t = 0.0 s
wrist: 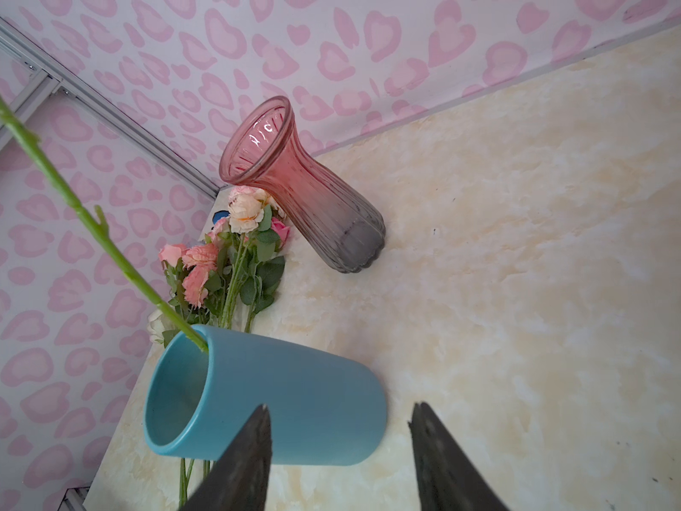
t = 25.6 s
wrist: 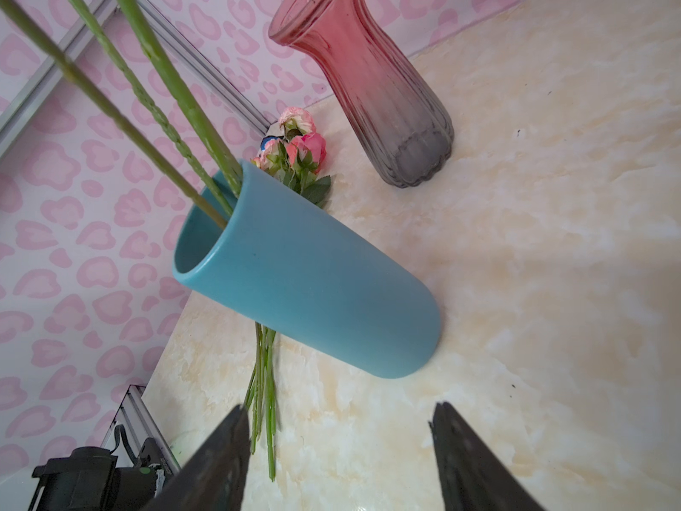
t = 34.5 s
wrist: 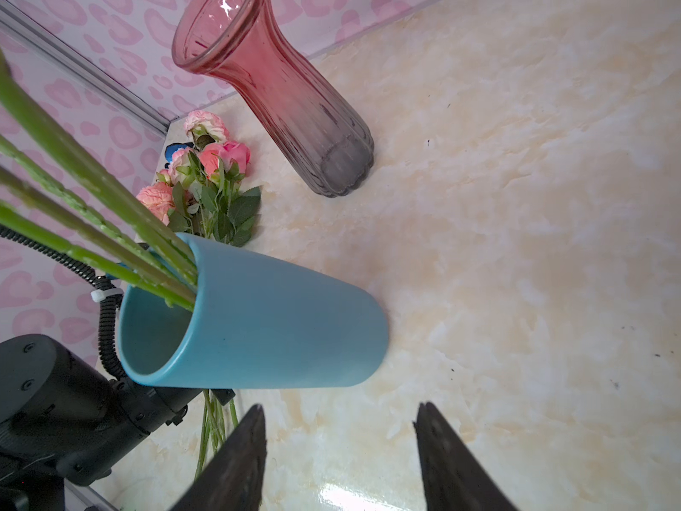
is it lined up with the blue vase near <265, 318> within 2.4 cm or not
no

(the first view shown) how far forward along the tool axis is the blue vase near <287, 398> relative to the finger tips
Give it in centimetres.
7.8 cm

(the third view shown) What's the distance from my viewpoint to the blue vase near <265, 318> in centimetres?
15.8 cm

